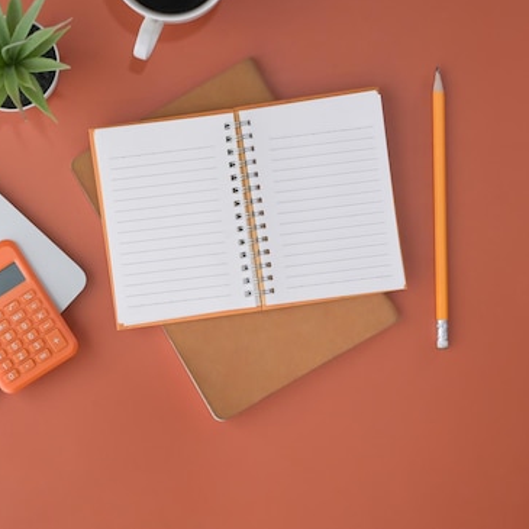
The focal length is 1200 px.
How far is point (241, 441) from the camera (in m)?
0.82
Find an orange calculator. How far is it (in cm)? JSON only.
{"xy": [9, 316], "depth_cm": 79.8}
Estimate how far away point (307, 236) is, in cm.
80.7
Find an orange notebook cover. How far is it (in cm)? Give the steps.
Location: (261, 335)
Edges: (194, 89), (281, 387)
Apparent size = √((281 − 194)² + (387 − 89)²) = 310 px
True size ≈ 21.0 cm
Distance = focal length × true size ÷ apparent size = 1200 × 21.0 ÷ 310 = 81.3 cm
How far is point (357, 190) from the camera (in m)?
0.81
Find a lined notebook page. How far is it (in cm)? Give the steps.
Location: (170, 219)
Edges: (157, 122), (184, 316)
Apparent size = √((184 − 157)² + (316 − 122)²) = 196 px
True size ≈ 13.2 cm
Distance = focal length × true size ÷ apparent size = 1200 × 13.2 ÷ 196 = 80.8 cm
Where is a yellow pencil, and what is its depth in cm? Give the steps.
Location: (441, 210)
Edges: (438, 68), (441, 347)
Apparent size = √((441 − 438)² + (347 − 68)²) = 279 px
True size ≈ 18.8 cm
Distance = focal length × true size ÷ apparent size = 1200 × 18.8 ÷ 279 = 80.9 cm
